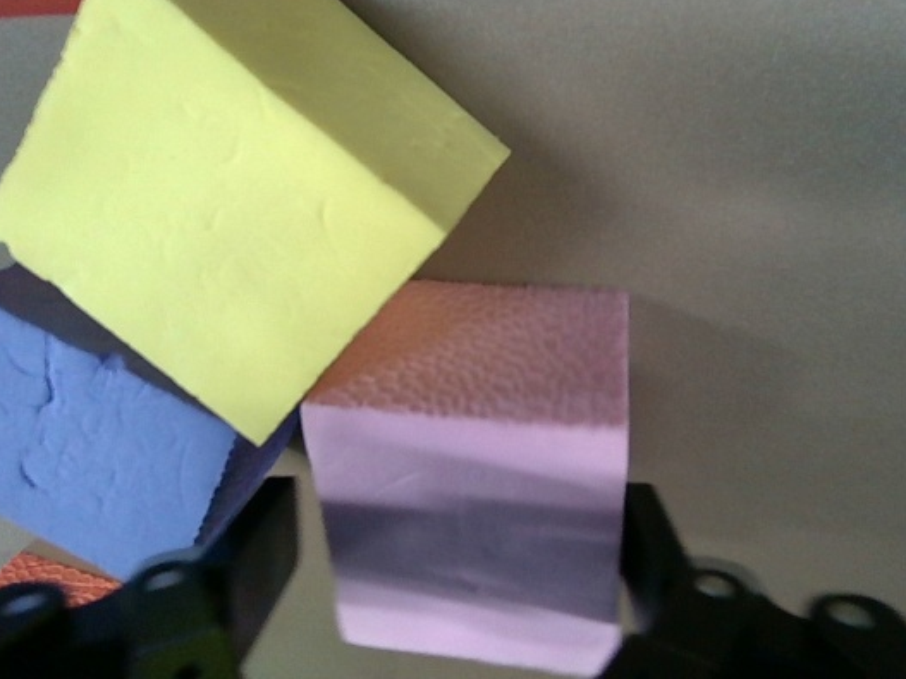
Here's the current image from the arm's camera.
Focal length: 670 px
To point the jaws dead-on at the yellow block at pixel column 229, row 241, how much should they move horizontally and vertically in the gripper's own frame? Answer in a sentence.
The offset is 3.4cm to the left and 7.2cm up.
From where this photo was taken, how far away is the yellow block at pixel column 229, row 241? Tell me briefly.
Close to 10.8cm.
